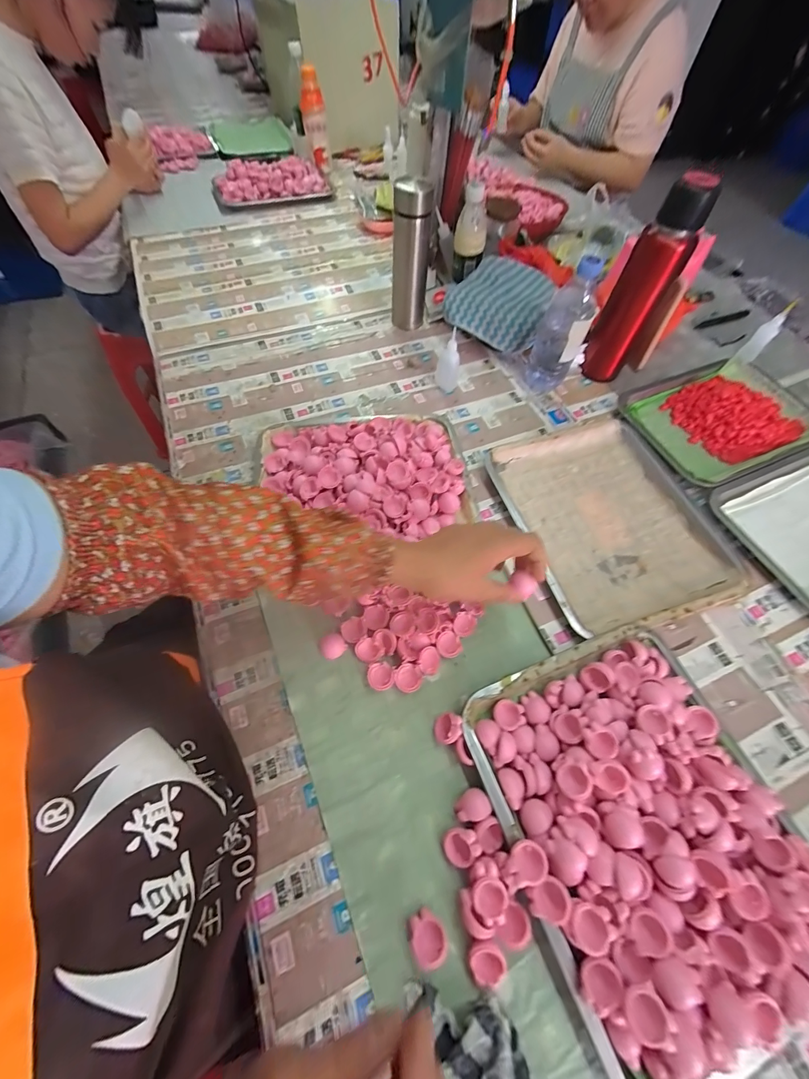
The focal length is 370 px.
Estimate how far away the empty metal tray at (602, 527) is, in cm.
52.9
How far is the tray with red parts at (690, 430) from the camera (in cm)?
62.6
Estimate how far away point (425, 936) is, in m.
0.295
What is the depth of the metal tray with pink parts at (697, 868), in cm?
34.1
